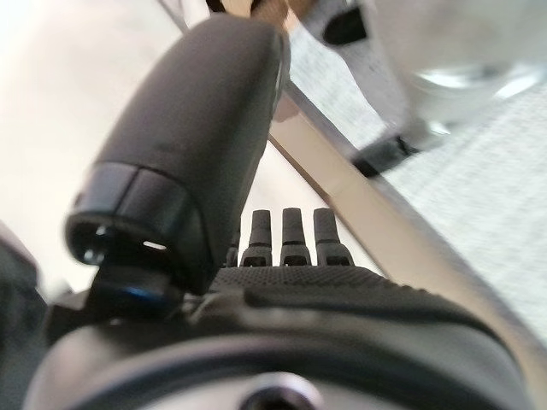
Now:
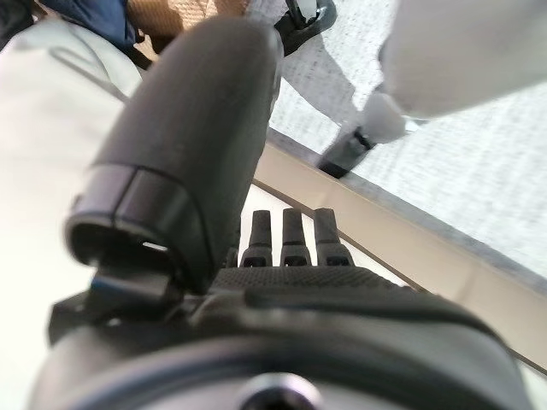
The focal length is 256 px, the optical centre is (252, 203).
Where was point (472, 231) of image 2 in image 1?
[484, 273]
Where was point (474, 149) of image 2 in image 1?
[518, 191]
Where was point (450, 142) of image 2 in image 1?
[495, 176]
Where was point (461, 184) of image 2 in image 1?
[491, 222]
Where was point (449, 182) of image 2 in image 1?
[479, 217]
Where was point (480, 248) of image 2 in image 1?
[486, 294]
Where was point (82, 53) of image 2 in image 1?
out of view
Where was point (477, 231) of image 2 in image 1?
[489, 275]
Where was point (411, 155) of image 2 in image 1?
[449, 177]
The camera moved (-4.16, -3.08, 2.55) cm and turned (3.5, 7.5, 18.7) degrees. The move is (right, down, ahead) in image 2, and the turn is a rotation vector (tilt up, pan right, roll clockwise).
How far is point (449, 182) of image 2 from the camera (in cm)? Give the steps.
In image 1: (479, 217)
Lens distortion: small
Corrected for the turn = (479, 217) rotated by (-3.5, -7.5, -18.7) degrees = (421, 169)
Parallax in x = 421 - 449 = -28 px
Pixels from centre = 421 - 252 = 169 px
Depth = (focal length · move right - pixels from centre · move ahead) / parallax = (256 · (-4.16) - 169 · 2.55) / (-28) = (-1064.96 - 430.95) / (-28) = -1495.91 / (-28) = 53.4 cm
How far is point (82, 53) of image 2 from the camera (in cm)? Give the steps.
In image 1: out of view, so can't triangulate
Depth by eye ≈ 46.5 cm
